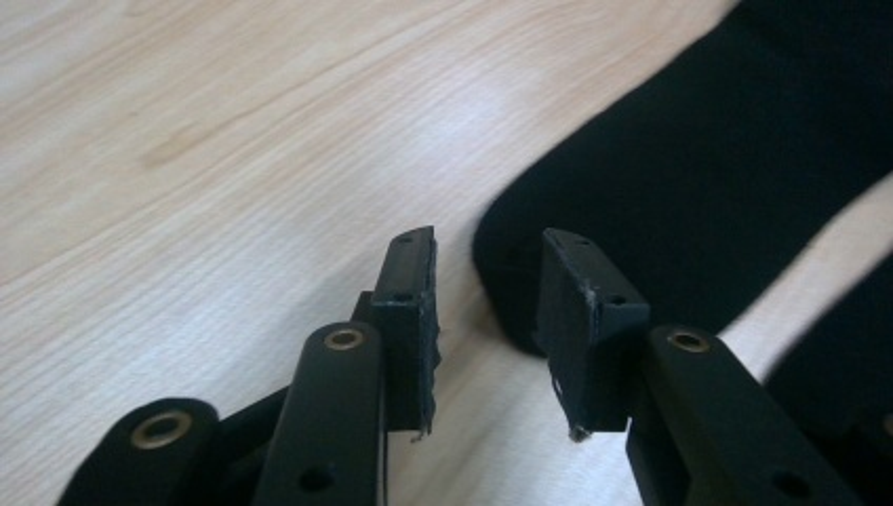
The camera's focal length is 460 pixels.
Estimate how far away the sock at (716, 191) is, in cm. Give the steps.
Physical size ≈ 8.0 cm
Edges: (637, 89), (779, 273)
Size in pixels = sqrt((779 - 637)^2 + (273 - 89)^2) = 232 px
Depth = focal length * physical size / size in pixels = 460 * 8.0 / 232 = 15.9 cm
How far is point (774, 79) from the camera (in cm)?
17.4
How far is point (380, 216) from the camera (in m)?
0.145
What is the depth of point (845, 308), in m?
0.147
